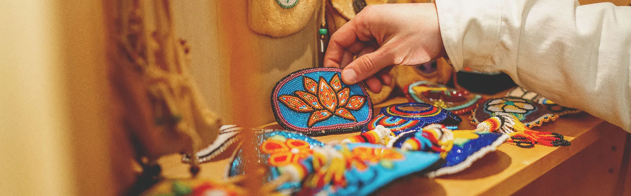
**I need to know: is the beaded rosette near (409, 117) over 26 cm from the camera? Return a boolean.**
true

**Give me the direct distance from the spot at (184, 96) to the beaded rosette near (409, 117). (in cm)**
29.0 cm

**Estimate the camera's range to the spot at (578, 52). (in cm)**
44.5 cm

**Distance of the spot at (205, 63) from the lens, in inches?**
10.1 in

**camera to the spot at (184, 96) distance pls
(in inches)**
9.8 in

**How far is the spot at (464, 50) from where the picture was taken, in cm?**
48.2 cm

